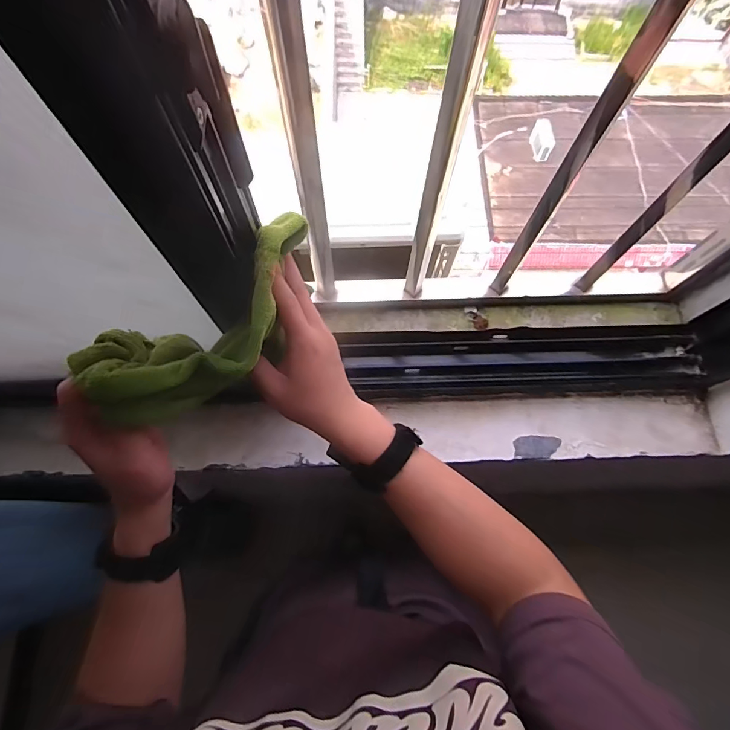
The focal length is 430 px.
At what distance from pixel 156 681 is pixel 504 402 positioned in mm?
486

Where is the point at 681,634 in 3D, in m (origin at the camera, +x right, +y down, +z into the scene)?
(1.184, 1.010, 1.606)

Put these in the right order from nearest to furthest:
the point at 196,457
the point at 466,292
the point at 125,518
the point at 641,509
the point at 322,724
the point at 322,724, the point at 125,518, the point at 196,457, the point at 466,292, the point at 641,509

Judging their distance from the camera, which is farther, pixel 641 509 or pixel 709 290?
pixel 641 509

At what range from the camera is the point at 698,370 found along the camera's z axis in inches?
22.73

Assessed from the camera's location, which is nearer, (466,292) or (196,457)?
(196,457)

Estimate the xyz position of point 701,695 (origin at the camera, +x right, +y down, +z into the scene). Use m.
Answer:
(1.179, 1.160, 1.505)

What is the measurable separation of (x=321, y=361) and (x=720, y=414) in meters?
0.556

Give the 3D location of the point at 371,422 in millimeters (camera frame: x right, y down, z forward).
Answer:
(6, 51, 379)

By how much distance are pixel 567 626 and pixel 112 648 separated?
14.29 inches

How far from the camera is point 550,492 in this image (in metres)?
2.198

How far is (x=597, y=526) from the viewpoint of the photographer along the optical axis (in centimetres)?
205.0

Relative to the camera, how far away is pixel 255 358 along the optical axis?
0.306m

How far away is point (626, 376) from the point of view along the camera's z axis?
0.594m

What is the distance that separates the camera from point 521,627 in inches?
12.94

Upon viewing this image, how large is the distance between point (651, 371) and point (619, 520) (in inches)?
68.35

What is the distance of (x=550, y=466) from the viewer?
2.206 metres

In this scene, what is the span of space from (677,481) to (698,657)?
62.5 cm

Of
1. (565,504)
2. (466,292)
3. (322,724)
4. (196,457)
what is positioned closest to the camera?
(322,724)

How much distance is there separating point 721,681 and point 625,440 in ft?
5.085

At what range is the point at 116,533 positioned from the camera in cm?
35.2

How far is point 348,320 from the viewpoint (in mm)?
638
